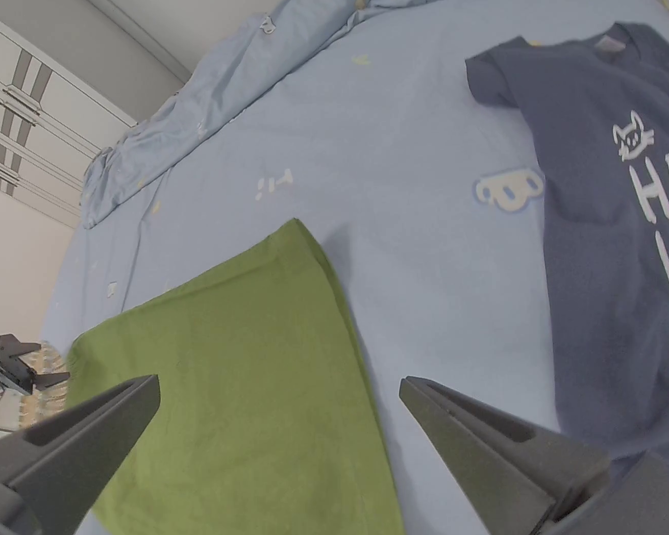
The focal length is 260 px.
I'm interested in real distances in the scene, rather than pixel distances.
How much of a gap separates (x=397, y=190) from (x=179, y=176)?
16.68 inches

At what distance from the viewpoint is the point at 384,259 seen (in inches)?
7.68

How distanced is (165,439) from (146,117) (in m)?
1.335

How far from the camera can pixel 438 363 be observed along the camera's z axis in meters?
0.155

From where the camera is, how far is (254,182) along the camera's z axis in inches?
11.89

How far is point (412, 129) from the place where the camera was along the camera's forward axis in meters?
0.227

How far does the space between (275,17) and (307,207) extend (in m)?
0.450

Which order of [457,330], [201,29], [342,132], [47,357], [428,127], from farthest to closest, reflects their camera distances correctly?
[201,29] > [47,357] > [342,132] > [428,127] > [457,330]

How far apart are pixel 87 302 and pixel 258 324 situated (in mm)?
558

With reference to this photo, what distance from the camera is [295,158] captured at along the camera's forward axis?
286 millimetres

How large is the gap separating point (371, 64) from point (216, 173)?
10.71 inches

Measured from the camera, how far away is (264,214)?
0.271 m

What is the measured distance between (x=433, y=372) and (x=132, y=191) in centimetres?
73.6

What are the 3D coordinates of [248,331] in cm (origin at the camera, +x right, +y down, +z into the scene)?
(-7.1, 5.5, 21.2)

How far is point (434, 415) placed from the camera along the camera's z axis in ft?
0.253

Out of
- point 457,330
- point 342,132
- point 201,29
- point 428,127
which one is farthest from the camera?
point 201,29

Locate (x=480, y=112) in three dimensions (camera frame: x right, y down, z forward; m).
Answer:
(0.134, -0.130, 0.201)

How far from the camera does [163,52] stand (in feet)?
3.142

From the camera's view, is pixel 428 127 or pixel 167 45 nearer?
pixel 428 127

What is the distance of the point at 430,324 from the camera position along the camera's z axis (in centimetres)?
16.5

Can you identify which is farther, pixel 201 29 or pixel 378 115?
pixel 201 29

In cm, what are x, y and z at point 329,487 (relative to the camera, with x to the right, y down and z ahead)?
(0.4, 13.8, 14.1)

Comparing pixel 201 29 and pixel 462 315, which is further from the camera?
pixel 201 29
